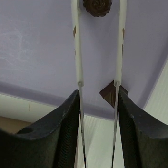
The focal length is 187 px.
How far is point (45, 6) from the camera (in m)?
0.20
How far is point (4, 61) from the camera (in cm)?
21.5
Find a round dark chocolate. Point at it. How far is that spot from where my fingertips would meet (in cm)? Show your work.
Where the fingertips would meet: pixel (98, 92), depth ≈ 14.9 cm
Round dark chocolate: pixel (97, 2), depth ≈ 19.1 cm
Forward = object depth − fingertip depth = 19.1 − 14.9 = 4.2 cm
Right of the fingertips ≈ -0.1 cm
Down from the fingertips ≈ -8.7 cm
Total distance = √(forward² + right² + down²) = √(4.2² + (-0.1)² + (-8.7)²) = 9.7 cm
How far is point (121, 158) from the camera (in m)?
0.28
